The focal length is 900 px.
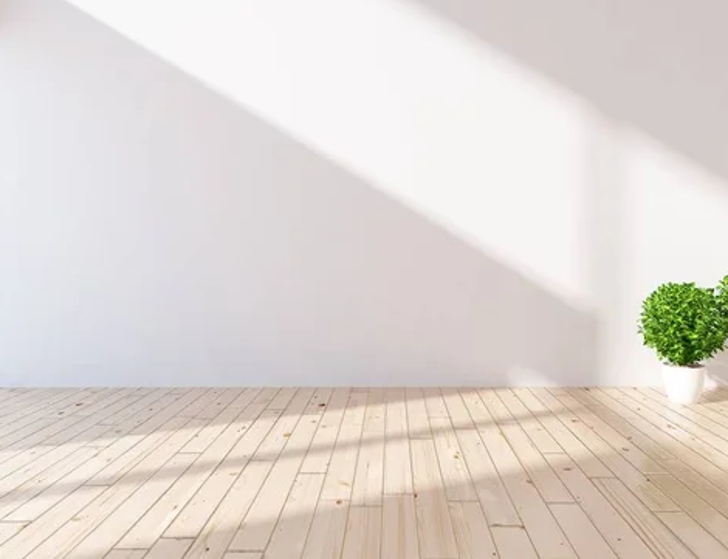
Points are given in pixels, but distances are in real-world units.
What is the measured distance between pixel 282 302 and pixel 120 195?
3.65ft

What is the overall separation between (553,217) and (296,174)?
1512 mm

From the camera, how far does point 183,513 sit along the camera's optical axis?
2.87 metres

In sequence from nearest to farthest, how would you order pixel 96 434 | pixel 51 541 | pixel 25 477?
1. pixel 51 541
2. pixel 25 477
3. pixel 96 434

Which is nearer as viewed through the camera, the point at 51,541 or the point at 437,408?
the point at 51,541

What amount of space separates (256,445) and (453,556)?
4.83 feet

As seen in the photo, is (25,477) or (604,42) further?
(604,42)

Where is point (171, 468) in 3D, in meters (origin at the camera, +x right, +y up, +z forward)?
(-0.72, -0.71, 3.42)

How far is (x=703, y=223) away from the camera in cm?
517

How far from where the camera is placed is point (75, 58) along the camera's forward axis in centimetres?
515

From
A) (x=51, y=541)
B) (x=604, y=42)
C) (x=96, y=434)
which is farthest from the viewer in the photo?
(x=604, y=42)

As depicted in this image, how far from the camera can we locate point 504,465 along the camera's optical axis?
3.45 m

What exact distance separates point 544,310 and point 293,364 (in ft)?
4.87

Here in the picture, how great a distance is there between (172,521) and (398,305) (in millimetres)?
2575

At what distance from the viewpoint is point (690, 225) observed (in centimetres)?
517

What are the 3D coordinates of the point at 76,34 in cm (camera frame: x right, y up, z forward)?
(-164, 140, 515)

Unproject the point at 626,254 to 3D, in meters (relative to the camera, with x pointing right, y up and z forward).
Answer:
(1.53, 0.14, 5.17)

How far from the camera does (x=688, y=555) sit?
8.21ft

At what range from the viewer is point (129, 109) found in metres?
5.15

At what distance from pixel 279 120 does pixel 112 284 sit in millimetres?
1343

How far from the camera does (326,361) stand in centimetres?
519

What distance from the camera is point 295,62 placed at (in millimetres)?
5158
